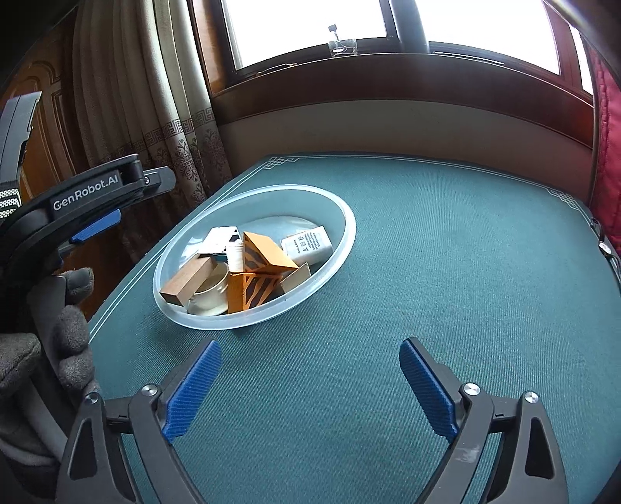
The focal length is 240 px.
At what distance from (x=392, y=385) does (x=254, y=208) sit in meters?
0.28

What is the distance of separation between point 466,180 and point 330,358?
0.36m

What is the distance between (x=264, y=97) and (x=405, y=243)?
0.55m

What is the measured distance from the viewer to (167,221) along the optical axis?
0.84m

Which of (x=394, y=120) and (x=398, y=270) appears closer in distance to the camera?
(x=398, y=270)

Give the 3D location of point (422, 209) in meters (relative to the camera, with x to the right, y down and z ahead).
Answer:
(0.141, -0.080, 0.271)

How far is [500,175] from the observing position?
12.49 inches

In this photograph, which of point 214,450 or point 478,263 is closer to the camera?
point 214,450

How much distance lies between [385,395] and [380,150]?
0.51 metres

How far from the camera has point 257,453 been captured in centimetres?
11.7

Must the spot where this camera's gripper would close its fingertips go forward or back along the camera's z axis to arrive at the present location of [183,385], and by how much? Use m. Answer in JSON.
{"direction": "back", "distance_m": 0.057}

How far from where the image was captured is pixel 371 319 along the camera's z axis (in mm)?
178

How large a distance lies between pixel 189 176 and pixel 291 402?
704 mm

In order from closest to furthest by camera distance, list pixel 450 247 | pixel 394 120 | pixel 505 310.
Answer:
pixel 505 310
pixel 450 247
pixel 394 120

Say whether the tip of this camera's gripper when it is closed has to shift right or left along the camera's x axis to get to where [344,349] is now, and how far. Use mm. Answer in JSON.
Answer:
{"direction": "right", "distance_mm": 23}

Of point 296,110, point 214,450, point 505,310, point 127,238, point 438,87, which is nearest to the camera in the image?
point 214,450

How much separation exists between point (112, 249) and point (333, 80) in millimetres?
1131

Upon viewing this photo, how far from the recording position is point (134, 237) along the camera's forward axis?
792 millimetres

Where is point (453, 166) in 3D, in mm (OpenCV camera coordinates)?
(265, -198, 355)

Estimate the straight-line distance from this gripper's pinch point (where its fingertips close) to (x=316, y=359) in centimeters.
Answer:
4.2

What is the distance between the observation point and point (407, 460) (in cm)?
9.9

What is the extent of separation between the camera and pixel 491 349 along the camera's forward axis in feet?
0.44

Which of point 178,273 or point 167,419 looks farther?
point 178,273

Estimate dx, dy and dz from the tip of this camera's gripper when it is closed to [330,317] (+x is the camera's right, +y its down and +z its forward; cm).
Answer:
(1.4, -0.1, 5.8)

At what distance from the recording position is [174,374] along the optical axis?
0.251 feet

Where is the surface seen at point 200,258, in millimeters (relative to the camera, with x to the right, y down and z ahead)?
(-106, -13, 210)

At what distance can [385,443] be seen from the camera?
0.11 metres
